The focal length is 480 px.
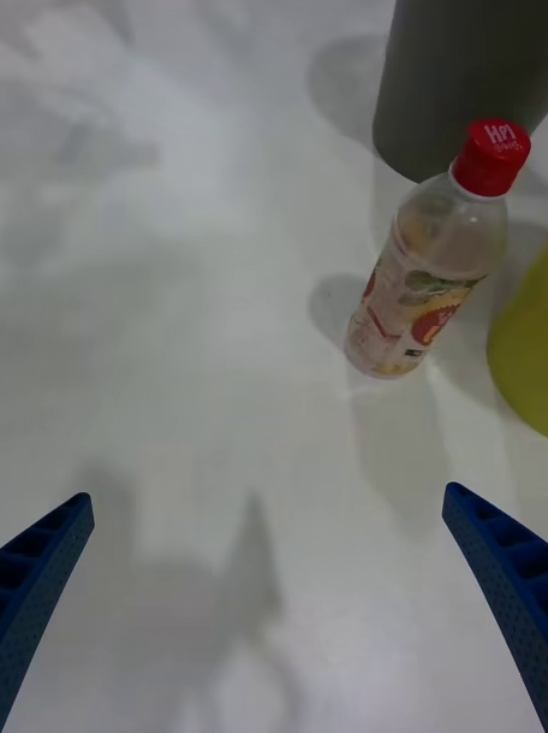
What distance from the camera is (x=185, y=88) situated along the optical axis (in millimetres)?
535

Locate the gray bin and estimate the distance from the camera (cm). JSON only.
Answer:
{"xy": [462, 76], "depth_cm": 39.3}

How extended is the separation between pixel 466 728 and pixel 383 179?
47.4 cm

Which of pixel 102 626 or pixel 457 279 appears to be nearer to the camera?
pixel 457 279

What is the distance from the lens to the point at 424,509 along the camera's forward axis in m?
0.35

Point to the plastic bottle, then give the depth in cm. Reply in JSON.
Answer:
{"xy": [429, 278], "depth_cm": 27.6}

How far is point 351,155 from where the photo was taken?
0.51 meters

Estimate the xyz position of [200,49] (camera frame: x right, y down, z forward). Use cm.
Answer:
(-9.0, -38.5, 56.9)

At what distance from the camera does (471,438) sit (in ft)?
1.26

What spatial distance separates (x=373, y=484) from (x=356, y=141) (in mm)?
379

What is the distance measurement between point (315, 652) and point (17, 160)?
0.51 metres

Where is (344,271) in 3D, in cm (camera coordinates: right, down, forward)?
(6.6, -8.9, 44.4)

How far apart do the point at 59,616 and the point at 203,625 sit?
0.302 ft

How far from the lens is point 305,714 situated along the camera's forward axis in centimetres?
28.8

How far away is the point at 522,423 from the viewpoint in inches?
15.53

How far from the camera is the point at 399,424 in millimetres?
383

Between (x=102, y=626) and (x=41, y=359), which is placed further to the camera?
(x=41, y=359)

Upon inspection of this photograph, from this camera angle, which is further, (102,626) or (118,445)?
(118,445)

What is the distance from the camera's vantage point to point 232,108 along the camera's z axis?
0.53 m

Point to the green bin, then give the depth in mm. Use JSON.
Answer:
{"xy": [530, 341], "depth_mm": 353}
